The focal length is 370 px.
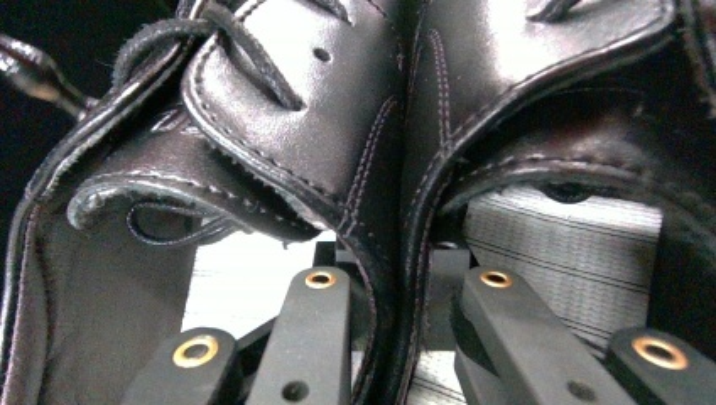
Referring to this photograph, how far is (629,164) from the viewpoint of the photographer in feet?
0.20

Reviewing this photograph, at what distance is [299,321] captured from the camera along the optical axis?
6.2cm

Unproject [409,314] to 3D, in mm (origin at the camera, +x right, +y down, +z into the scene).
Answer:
(12, 25, 83)

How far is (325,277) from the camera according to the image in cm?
7.6

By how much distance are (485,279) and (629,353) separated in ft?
0.09

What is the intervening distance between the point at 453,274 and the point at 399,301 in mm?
14

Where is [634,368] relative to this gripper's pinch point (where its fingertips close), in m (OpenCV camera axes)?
(0.030, 0.015, -0.061)

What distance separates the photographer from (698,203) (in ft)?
0.20

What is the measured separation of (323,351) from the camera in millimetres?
55

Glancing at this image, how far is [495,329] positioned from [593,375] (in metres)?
0.01

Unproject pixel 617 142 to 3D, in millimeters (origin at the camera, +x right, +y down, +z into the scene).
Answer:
(45, -11, 63)

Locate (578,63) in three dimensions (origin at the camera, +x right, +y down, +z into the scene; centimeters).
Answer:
(3.8, -2.4, 6.2)

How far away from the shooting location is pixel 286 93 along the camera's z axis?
0.08 meters

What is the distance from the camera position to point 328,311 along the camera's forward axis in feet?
0.21

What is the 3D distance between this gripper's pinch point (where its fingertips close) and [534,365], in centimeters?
6.5

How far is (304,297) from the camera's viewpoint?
6.8cm

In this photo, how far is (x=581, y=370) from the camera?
0.164 feet
